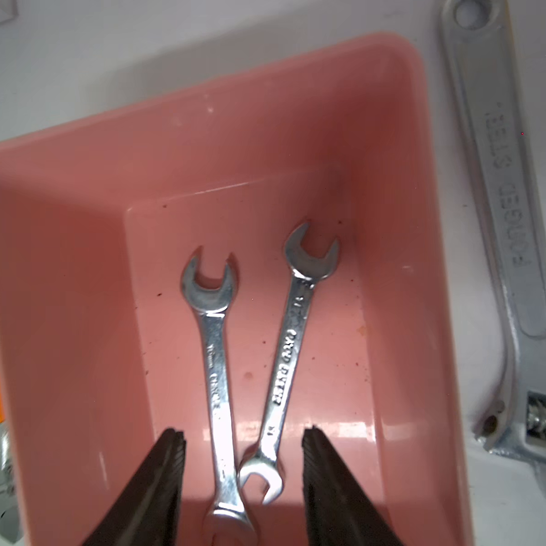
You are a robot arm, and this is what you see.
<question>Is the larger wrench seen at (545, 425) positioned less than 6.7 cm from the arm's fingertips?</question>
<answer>no</answer>
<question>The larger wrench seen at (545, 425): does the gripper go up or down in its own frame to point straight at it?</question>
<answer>down</answer>
